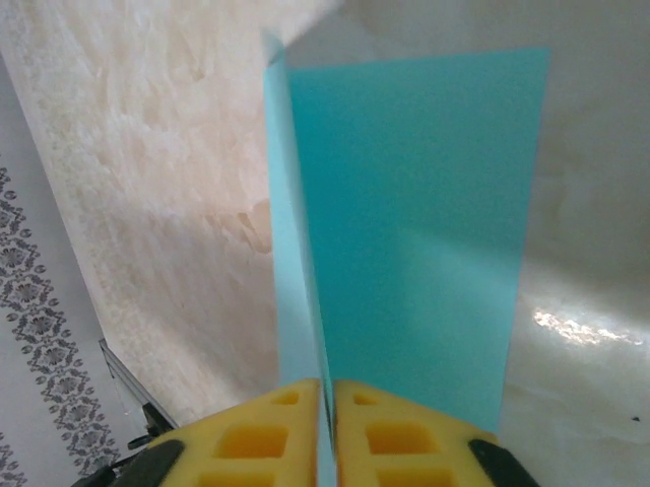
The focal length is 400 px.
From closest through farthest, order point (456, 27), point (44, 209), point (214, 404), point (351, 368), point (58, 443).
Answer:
point (456, 27) → point (351, 368) → point (214, 404) → point (44, 209) → point (58, 443)

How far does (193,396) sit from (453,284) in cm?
32.5

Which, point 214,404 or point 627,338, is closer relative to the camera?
point 627,338

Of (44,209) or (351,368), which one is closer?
(351,368)

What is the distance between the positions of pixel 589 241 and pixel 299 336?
13.6 centimetres

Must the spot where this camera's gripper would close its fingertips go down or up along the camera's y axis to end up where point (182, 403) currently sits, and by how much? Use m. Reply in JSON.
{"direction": "down", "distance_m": 0.127}

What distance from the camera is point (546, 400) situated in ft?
0.362

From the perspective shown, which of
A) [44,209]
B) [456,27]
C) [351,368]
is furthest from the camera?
[44,209]

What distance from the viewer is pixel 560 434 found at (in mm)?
111

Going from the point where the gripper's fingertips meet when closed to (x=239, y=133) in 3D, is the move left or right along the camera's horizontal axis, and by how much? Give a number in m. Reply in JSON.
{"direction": "left", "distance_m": 0.039}

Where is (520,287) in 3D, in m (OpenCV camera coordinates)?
(0.052, 0.011, 0.105)

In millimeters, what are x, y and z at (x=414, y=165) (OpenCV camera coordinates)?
(26, -24, 116)

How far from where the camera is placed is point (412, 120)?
11.2 centimetres

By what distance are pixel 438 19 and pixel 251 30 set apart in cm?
7.9

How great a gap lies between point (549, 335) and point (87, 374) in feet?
2.567

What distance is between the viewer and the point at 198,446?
2.45 inches

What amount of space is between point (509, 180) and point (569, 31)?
3.3 cm

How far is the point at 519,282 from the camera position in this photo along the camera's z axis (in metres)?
0.105

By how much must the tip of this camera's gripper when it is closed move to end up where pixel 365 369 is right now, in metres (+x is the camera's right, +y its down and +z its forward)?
(0.015, 0.014, 0.068)

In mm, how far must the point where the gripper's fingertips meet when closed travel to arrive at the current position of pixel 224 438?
33

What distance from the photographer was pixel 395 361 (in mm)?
148

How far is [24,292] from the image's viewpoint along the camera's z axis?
0.610 m

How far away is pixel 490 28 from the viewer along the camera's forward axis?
3.54 inches

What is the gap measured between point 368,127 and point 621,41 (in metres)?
0.065

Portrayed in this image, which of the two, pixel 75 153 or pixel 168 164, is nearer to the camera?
pixel 168 164

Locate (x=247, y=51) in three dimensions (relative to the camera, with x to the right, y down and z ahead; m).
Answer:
(-0.030, -0.076, 0.153)

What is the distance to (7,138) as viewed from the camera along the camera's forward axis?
56.8cm
